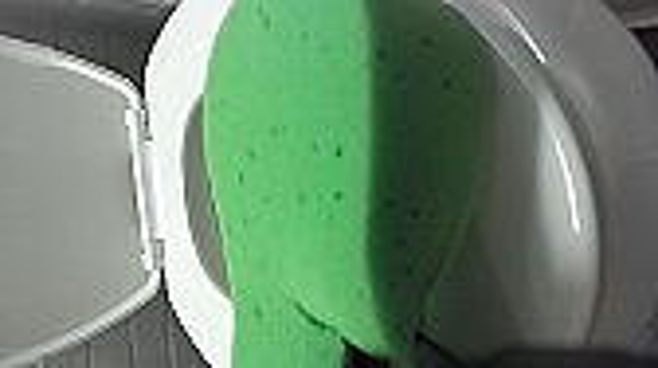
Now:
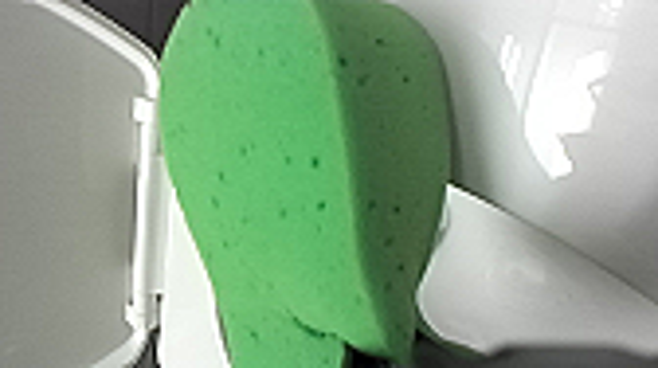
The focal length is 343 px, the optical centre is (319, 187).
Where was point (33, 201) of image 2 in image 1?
[71, 182]
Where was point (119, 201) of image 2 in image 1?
[124, 179]
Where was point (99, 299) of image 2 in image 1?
[121, 249]
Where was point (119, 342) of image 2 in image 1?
[140, 283]
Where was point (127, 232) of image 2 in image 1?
[133, 200]
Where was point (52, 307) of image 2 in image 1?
[91, 254]
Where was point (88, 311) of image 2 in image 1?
[115, 258]
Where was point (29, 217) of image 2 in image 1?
[70, 192]
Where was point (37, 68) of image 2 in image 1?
[65, 102]
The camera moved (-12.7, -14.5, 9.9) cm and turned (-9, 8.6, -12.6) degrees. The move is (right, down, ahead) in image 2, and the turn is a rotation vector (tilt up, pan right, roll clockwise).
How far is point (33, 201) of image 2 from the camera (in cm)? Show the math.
Same point in image 1: (71, 182)
Lens distortion: small
Without the rotation = (71, 182) rotated by (9, -8.6, 12.6) degrees = (-12, 53)
Disparity in y = 53 − 201 = -148 px
Pixels from centre = 53 − 187 = -134 px
Depth = (focal length × move down − pixels from centre × move ahead) ÷ disparity = (343 × (-14.5) − (-134) × 9.9) ÷ (-148) = (-4973.5 − (-1326.6)) ÷ (-148) = -3646.9 ÷ (-148) = 24.6 cm
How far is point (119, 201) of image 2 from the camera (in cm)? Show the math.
Same point in image 1: (124, 179)
Lens distortion: small
Without the rotation = (124, 179) rotated by (9, -8.6, 12.6) degrees = (56, 66)
Disparity in y = 66 − 201 = -135 px
Pixels from centre = 66 − 187 = -121 px
Depth = (focal length × move down − pixels from centre × move ahead) ÷ disparity = (343 × (-14.5) − (-121) × 9.9) ÷ (-135) = (-4973.5 − (-1197.9)) ÷ (-135) = -3775.6 ÷ (-135) = 28.0 cm
